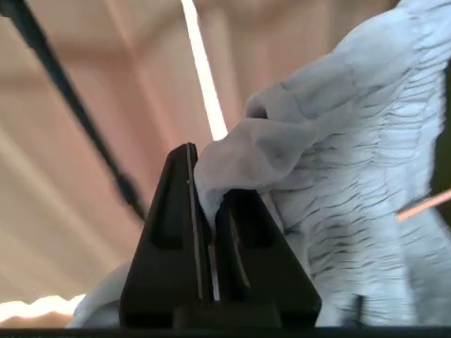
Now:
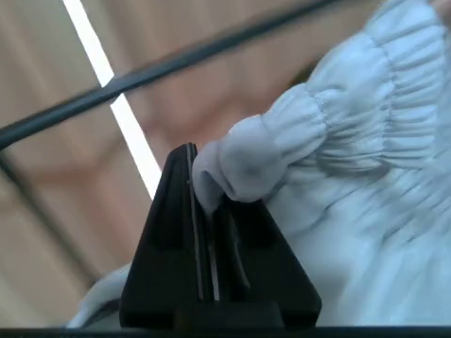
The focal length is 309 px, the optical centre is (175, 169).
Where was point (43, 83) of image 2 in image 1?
out of view
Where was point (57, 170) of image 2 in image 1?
[91, 46]
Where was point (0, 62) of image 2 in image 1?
out of view
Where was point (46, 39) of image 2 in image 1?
out of view
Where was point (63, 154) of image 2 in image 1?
[100, 27]
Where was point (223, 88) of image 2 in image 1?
out of view
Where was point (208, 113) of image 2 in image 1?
out of view
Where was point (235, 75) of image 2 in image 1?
out of view
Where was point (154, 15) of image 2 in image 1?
out of view
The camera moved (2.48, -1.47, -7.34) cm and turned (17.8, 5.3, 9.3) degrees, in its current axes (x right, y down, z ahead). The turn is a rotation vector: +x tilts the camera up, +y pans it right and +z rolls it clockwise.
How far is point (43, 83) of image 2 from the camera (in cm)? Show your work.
In image 1: out of view, so can't triangulate
Depth: about 51.4 cm
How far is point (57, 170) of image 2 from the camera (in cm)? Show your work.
In image 1: (91, 46)
Lens distortion: small
With the camera's turn undone = (91, 46) rotated by (-17.8, -5.3, -9.3) degrees = (55, 162)
Parallax in y = 162 - 170 = -8 px, too small to triangulate
Depth: about 56.3 cm
